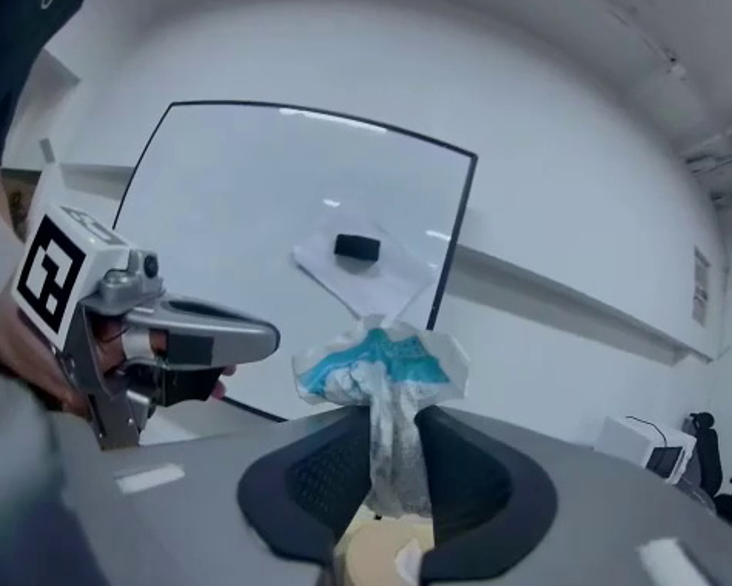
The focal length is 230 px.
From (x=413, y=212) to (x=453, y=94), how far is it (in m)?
0.733

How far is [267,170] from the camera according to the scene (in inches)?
25.09

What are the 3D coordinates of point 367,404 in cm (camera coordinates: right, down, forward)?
(0.0, 5.1, 10.0)

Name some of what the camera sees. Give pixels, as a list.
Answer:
- tan lid (373, 577)

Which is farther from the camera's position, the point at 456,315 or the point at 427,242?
the point at 456,315

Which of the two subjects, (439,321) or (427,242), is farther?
(439,321)

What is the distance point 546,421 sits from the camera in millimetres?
864

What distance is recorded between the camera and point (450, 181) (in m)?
0.610

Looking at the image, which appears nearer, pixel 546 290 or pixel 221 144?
pixel 221 144

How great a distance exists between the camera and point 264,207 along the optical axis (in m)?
0.631

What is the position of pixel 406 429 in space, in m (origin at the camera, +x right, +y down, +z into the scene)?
(0.017, 0.062, 0.095)

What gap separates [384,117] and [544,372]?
1357 millimetres

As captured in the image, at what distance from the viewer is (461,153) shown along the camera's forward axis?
2.013 ft

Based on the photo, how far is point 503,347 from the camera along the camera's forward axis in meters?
0.904

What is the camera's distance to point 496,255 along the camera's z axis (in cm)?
75.3

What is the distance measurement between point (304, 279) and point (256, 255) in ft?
0.511

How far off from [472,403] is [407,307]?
0.644m

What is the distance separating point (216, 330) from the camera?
14.4cm
